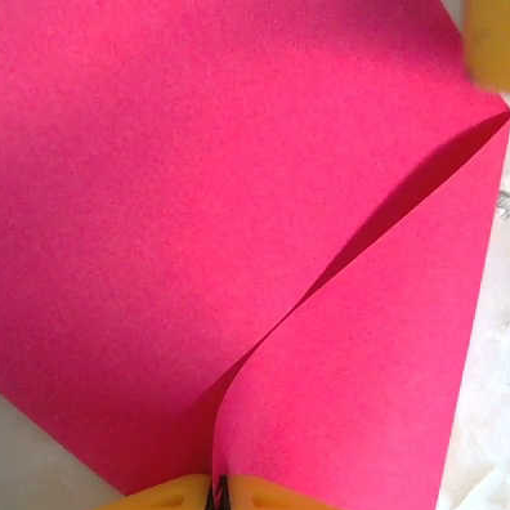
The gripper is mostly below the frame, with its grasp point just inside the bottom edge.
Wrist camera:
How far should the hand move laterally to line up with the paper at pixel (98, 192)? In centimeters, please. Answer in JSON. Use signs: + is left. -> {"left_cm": 1.8}
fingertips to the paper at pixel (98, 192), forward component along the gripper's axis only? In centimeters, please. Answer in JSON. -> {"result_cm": 0.5}
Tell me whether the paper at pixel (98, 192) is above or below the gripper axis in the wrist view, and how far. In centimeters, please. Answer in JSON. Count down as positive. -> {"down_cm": -5.5}
